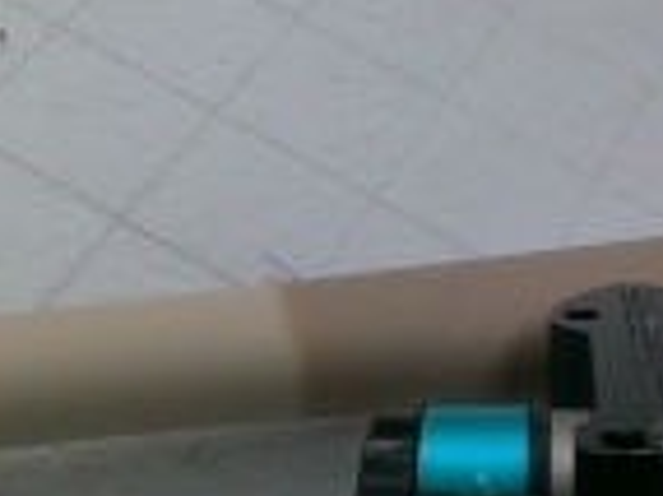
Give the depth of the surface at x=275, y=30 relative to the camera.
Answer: Roughly 14.6 centimeters.
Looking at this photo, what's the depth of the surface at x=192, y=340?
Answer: Roughly 9.2 centimeters.
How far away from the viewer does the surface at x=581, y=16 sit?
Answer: Roughly 15.0 centimeters.
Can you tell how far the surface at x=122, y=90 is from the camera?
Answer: Roughly 13.9 centimeters.
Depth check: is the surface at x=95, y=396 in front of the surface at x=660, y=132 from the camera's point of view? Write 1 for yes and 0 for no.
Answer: 1
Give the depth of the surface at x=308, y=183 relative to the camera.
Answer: Roughly 13.3 centimeters.
